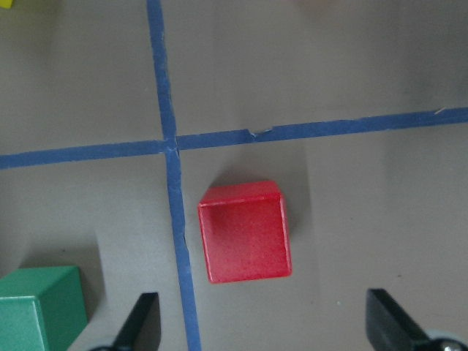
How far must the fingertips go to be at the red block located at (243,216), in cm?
About 4.7 cm

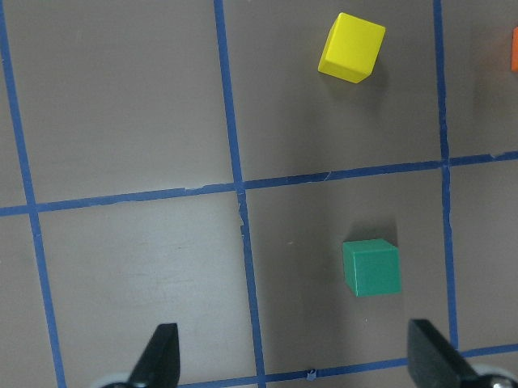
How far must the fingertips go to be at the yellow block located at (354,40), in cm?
About 31.2 cm

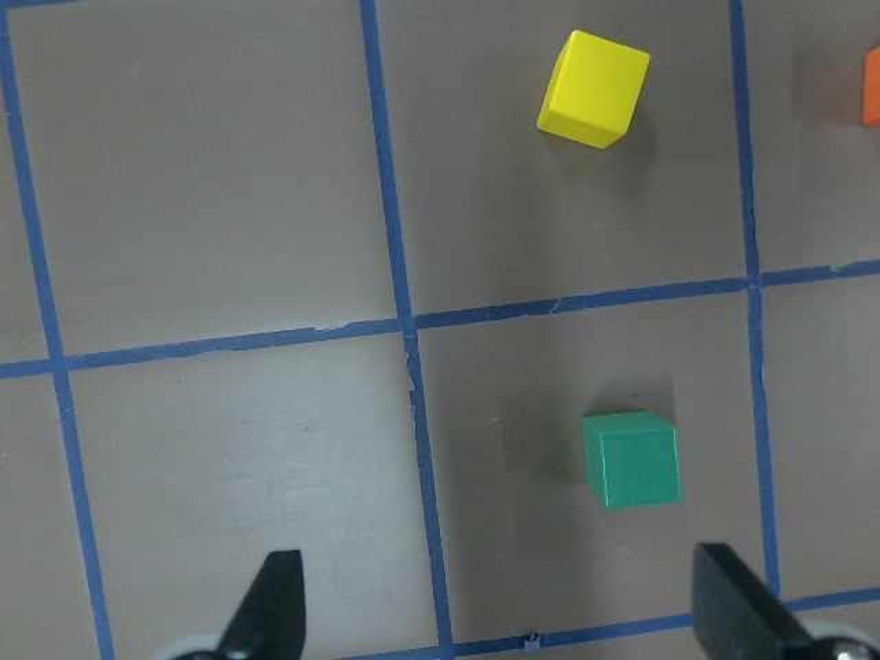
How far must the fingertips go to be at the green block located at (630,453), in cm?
About 25.9 cm

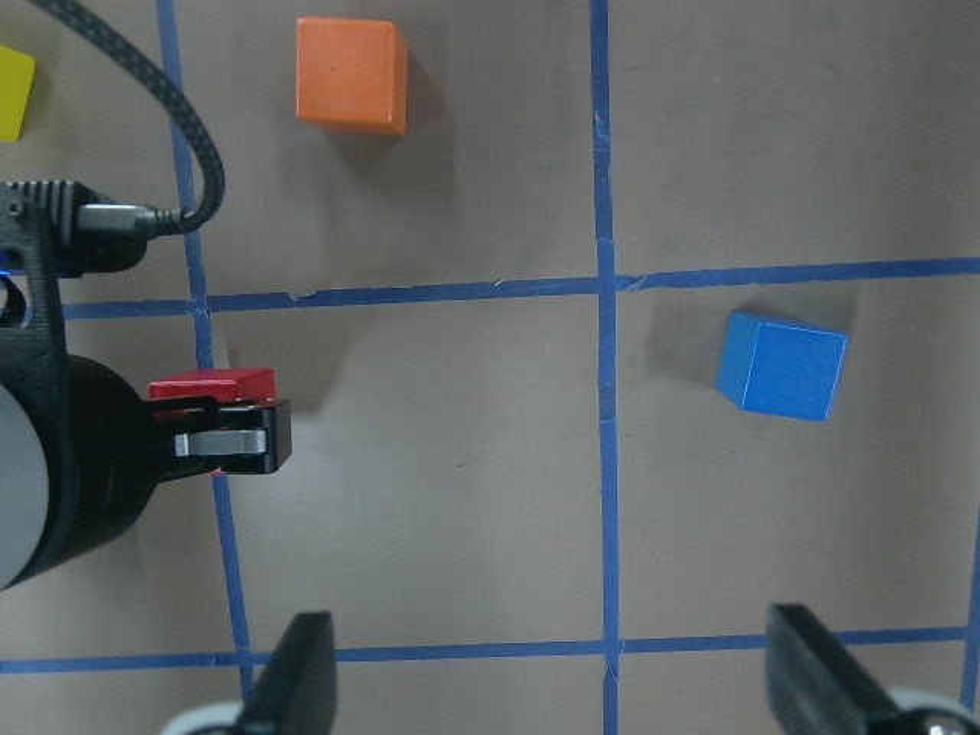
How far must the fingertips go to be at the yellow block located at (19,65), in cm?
About 42.5 cm

